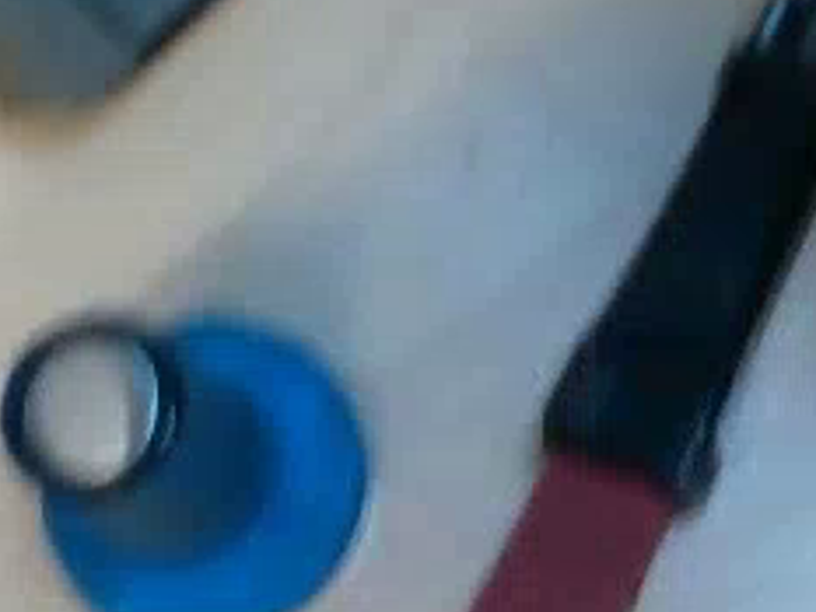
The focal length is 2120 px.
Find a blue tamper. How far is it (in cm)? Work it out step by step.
Position in the image: (180, 480)
Opposite edges: (45, 530), (352, 393)
Size in the image = √((352 - 45)² + (530 - 393)²) = 336 px
Real size ≈ 5.0 cm
Distance from the camera = focal length × real size / size in the image = 2120 × 5.0 / 336 = 31.5 cm
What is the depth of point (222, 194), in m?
0.358
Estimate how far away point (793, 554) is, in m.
0.336
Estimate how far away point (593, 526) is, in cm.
31.7
